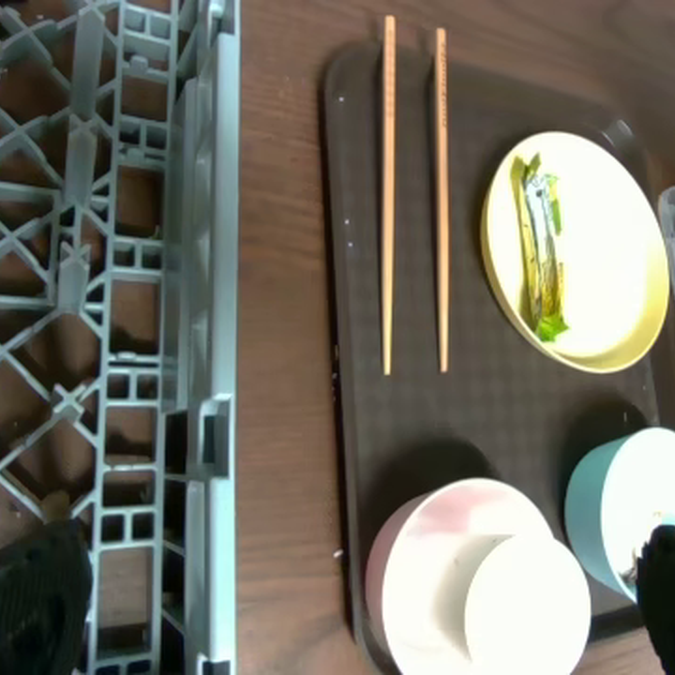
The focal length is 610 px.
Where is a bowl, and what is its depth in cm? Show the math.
Pixel: (614, 250)
Endpoints: (550, 133), (597, 372)
Size in pixels = √((597 − 550)² + (372 − 133)²) = 244 px
True size ≈ 18.2 cm
Distance from the camera = focal length × true size ÷ size in pixels = 610 × 18.2 ÷ 244 = 45.5 cm
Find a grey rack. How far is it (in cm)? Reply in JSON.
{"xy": [171, 45], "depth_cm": 33.4}
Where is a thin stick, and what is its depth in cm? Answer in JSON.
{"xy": [389, 139], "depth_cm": 39.8}
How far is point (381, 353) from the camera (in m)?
0.38
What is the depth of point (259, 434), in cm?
33.9
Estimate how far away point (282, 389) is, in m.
0.35
